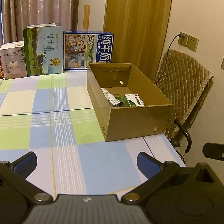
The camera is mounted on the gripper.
Judging by eye, the green milk carton at (43, 49) is 68.2 cm from the camera.
The white humidifier box at (13, 60) is more remote from the camera than the table at (19, 112) by 12.9 cm.
Of the blue milk carton at (88, 49) and point (29, 128), the lower depth value goes to point (29, 128).
A straight line from the blue milk carton at (88, 49) to the green milk carton at (43, 49) would be 25.9 cm long.
Between point (23, 123) and point (86, 55), the one that comes first in depth is point (23, 123).
A string stretched from point (183, 23) to the table at (19, 112) would measure 112.3 cm.
For the quilted chair at (185, 88) versus point (167, 107), the deeper object is the quilted chair at (185, 88).
In this image, the depth of point (71, 178) is roughly 35.8 cm.
